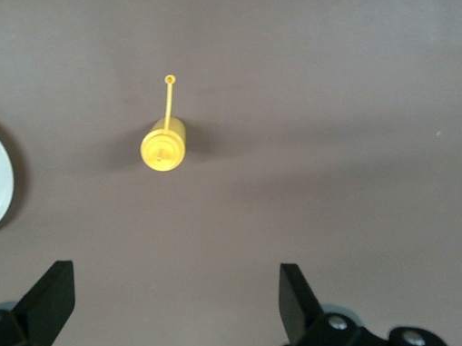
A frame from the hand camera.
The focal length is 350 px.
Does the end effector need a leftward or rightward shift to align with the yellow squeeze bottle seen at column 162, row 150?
left

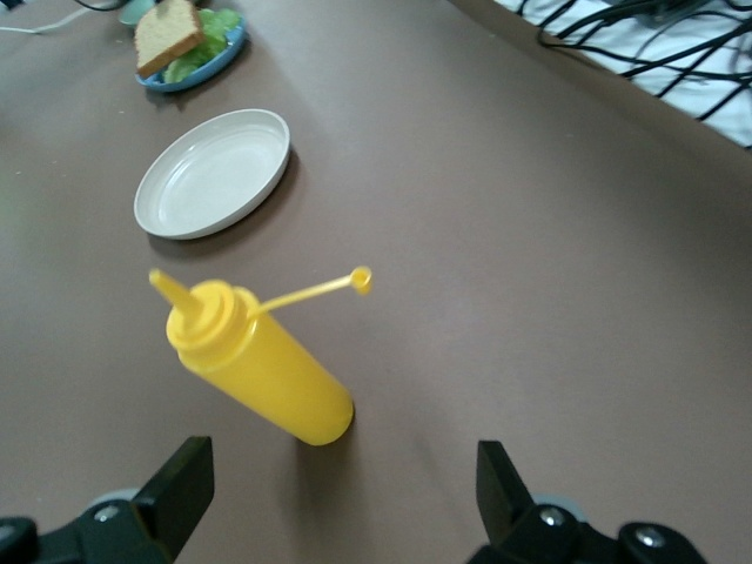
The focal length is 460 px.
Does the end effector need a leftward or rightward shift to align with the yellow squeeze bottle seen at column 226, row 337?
left

